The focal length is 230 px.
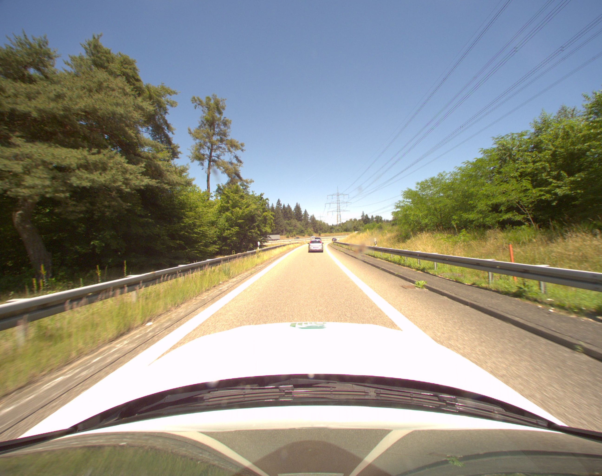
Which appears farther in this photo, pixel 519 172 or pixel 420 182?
pixel 420 182

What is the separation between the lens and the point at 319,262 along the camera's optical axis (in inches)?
583

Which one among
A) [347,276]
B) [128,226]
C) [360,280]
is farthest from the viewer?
[128,226]

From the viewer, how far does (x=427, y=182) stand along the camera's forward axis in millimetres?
20749

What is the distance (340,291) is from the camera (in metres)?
6.48

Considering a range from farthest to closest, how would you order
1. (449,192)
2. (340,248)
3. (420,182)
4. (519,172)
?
(340,248) > (420,182) > (449,192) > (519,172)

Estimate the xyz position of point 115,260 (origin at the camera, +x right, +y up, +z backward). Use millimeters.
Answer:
(-8696, -1091, -10345)

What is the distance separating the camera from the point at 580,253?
6.89m

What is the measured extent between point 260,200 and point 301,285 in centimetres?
2312

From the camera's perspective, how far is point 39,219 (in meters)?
8.61

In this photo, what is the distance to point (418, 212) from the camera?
68.7 ft

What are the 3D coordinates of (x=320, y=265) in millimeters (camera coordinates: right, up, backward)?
(871, -1624, -12965)

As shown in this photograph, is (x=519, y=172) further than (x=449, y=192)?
No

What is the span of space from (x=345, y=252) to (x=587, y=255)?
685 inches

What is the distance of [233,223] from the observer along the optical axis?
72.0 ft

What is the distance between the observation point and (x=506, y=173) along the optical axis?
13.4m

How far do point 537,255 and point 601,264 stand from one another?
5.49 ft

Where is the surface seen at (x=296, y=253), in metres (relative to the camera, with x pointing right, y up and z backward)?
(-0.87, -1.76, -23.42)

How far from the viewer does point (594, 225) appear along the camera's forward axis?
823cm

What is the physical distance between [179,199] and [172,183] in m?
1.82

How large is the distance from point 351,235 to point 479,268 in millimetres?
52595

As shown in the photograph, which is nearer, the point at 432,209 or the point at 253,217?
the point at 432,209

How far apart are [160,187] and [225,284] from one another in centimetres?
589
